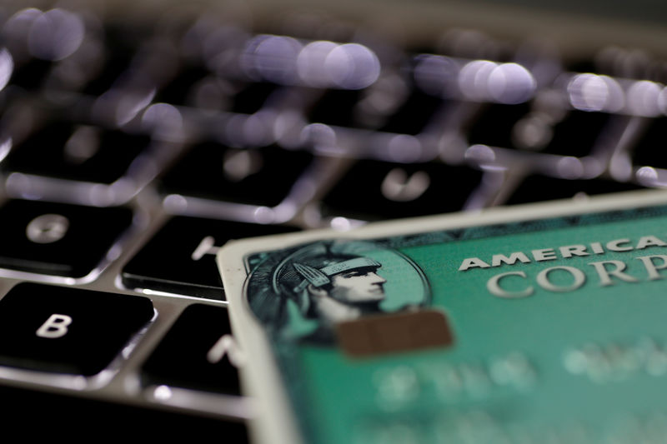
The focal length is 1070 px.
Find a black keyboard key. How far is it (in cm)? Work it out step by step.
Location: (188, 256)
Endpoints: (123, 281), (293, 228)
Apparent size = √((293 − 123)² + (281 − 228)²) = 178 px
Real size ≈ 1.7 cm
Distance from the camera = focal length × real size / apparent size = 1070 × 1.7 / 178 = 10.2 cm
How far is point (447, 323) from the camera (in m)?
0.089
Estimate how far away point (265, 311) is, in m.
0.092
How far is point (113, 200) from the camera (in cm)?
11.5
